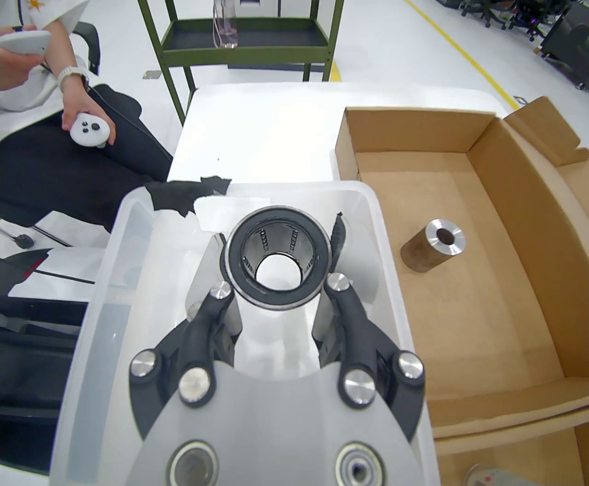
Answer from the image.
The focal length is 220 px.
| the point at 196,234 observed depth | 23.8 centimeters |
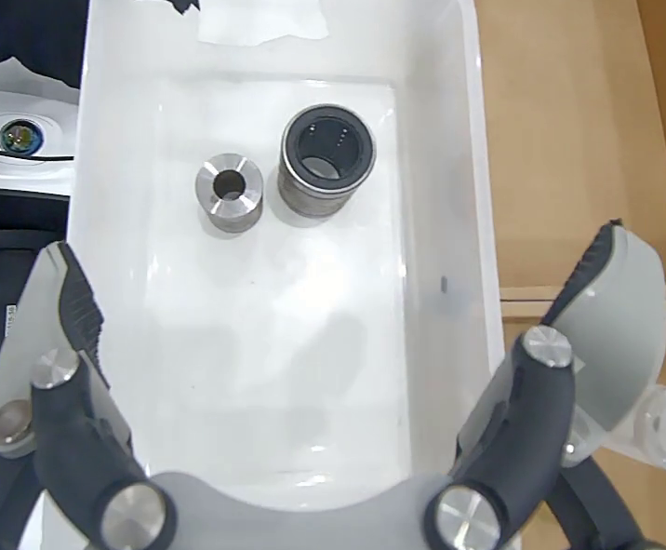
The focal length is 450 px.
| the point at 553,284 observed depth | 31.3 centimeters |
